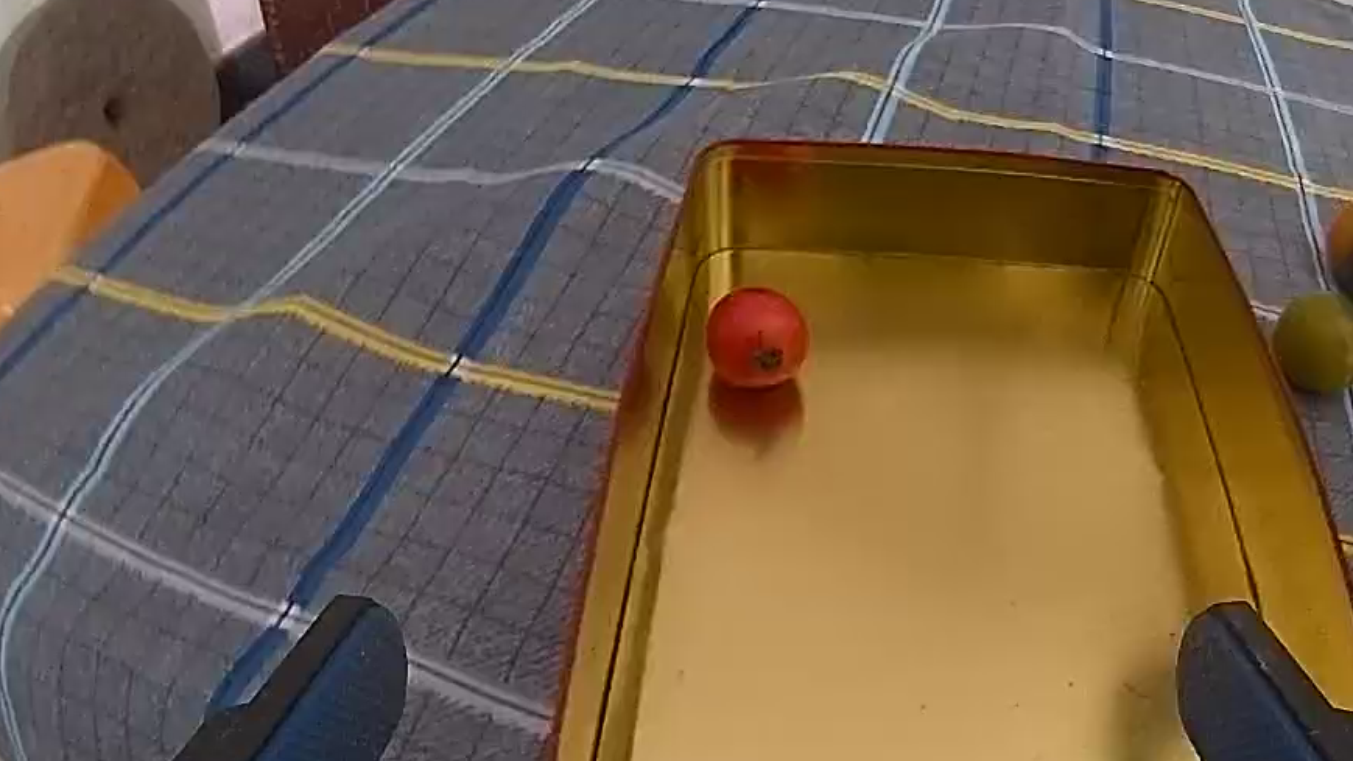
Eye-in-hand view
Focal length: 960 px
- Which horizontal direction in the frame leads the small red fruit at [752, 333] to the green fruit at [1324, 347]?
- right
- With the gripper camera view in mind, would the small red fruit at [752, 333] be wider than 1.5 cm? Reply YES or NO.
- YES
